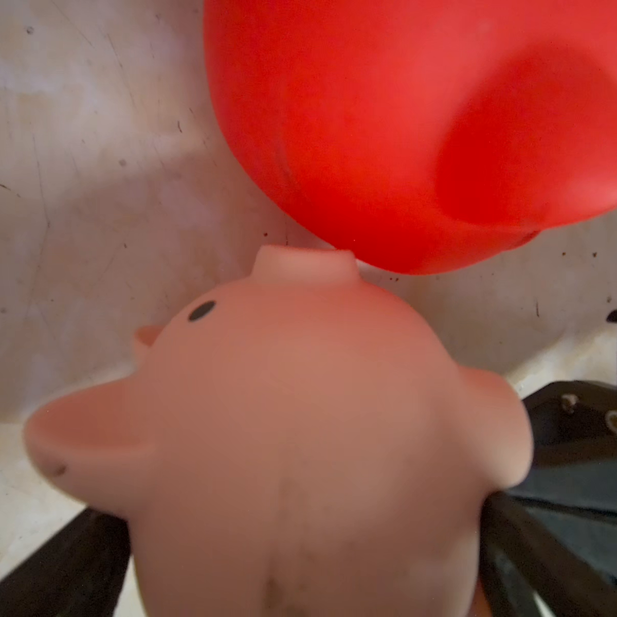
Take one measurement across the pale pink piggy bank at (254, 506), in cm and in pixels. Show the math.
Real span ≈ 8.3 cm
Edges: (140, 594), (450, 358)
Span in the image = √((450 − 140)² + (594 − 358)²) = 390 px
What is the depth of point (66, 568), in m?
0.067
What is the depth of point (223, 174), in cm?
14.4
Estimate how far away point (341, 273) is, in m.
0.087
